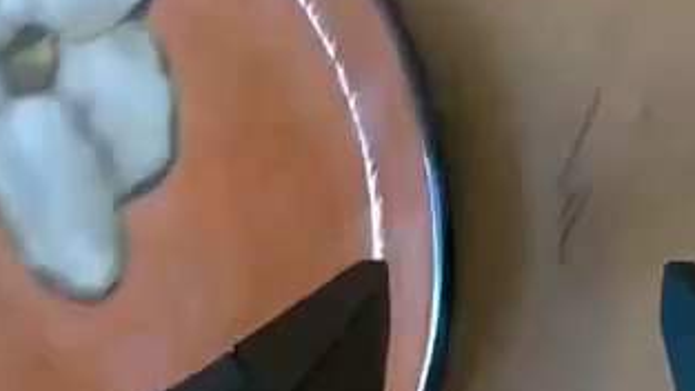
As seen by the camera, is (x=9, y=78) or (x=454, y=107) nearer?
(x=454, y=107)

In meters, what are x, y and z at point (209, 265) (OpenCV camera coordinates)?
(-0.036, 0.018, 0.199)

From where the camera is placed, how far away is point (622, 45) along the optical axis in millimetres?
146

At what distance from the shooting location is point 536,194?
0.161 m

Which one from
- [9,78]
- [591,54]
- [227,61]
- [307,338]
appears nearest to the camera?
[307,338]

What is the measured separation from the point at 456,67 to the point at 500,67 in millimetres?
11

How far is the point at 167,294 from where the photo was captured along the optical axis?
208 mm

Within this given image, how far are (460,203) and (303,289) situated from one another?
46mm

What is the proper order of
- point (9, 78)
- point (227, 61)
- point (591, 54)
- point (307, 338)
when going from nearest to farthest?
1. point (307, 338)
2. point (591, 54)
3. point (227, 61)
4. point (9, 78)

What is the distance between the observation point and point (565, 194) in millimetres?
159

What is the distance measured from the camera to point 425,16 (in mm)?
168

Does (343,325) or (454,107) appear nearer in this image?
(343,325)

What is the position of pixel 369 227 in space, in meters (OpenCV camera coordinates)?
(0.006, 0.008, 0.173)

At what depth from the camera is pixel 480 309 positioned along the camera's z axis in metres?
0.171

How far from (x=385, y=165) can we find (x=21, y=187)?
0.125 m

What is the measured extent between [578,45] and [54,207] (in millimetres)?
159

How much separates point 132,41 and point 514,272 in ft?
0.390

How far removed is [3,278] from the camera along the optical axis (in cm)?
24.2

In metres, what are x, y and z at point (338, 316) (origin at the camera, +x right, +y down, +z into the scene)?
(-0.001, 0.014, 0.085)

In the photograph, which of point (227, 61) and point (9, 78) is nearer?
point (227, 61)

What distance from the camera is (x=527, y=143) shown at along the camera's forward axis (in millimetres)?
160

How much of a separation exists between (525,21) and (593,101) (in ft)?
0.078

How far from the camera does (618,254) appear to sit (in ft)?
0.507
